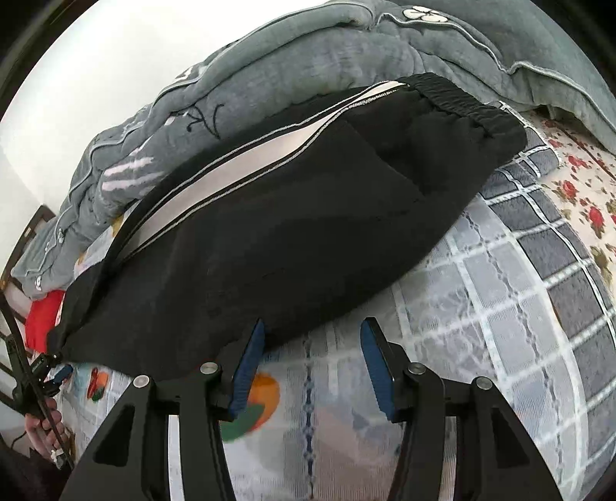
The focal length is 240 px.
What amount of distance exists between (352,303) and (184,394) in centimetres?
9.4

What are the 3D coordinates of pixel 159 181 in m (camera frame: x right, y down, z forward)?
(-0.275, -0.144, 0.344)

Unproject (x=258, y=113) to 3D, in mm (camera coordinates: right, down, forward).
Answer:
(-77, -213, 286)

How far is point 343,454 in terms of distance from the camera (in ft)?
0.27

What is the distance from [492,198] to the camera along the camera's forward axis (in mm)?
126

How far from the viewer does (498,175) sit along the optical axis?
5.20 inches

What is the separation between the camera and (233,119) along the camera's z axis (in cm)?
28.3

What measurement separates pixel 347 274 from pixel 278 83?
0.28 meters

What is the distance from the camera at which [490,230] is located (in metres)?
0.12

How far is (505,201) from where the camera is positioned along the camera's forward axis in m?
0.12

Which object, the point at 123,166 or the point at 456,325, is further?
the point at 123,166

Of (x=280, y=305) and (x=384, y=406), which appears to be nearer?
(x=384, y=406)

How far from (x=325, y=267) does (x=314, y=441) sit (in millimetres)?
93

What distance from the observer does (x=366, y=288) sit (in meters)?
0.12

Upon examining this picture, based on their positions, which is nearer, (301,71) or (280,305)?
(280,305)

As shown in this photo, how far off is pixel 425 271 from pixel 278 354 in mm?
96

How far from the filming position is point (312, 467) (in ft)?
0.27

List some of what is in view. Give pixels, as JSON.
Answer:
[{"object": "elastic waistband", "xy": [462, 96]}, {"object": "floral sheet", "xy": [578, 200]}]
